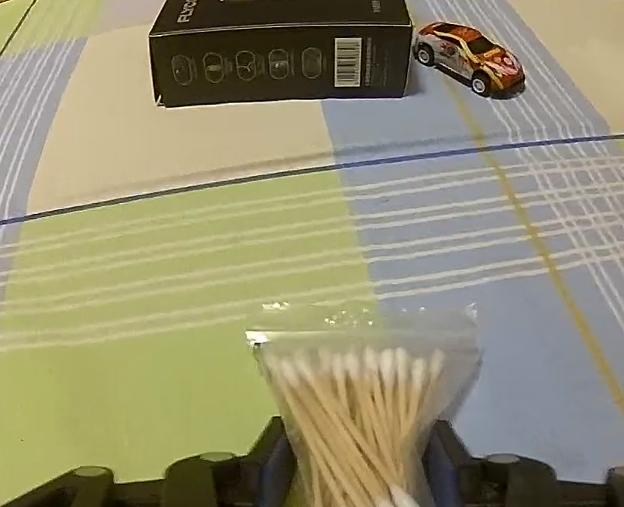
What's the distance from my viewpoint to point x=509, y=132?
26.7 cm
What's the camera's distance to point x=581, y=156?
25.5 cm
how about point x=437, y=230, is it farther than 52 cm from the camera
Answer yes or no.
no
How far away does point x=22, y=325 sit from the point where this was shot?
20.5 cm
